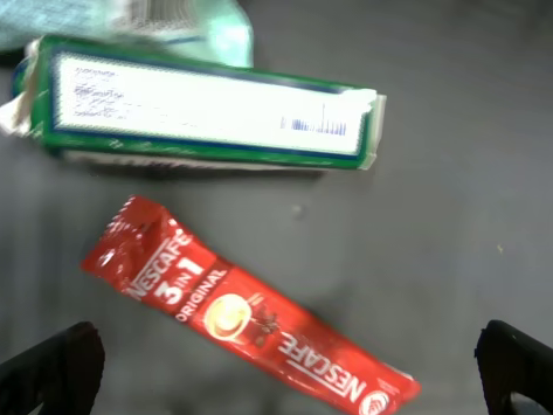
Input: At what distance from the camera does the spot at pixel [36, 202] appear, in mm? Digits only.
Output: 126
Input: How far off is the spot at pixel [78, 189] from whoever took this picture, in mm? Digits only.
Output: 128
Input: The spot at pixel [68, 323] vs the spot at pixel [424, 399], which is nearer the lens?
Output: spot at pixel [68, 323]
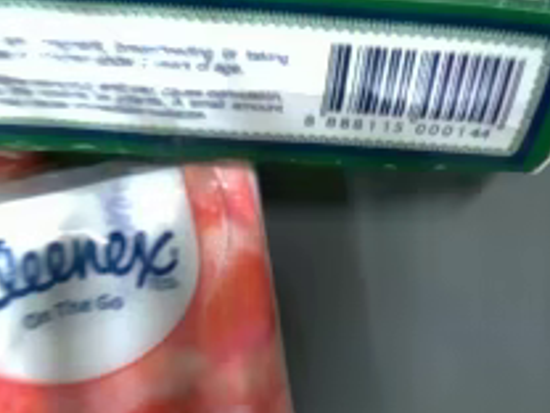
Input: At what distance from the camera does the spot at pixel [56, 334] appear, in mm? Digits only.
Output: 114
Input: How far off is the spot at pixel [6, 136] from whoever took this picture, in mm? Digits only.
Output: 110
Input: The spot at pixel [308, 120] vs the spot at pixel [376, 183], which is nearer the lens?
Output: spot at pixel [308, 120]
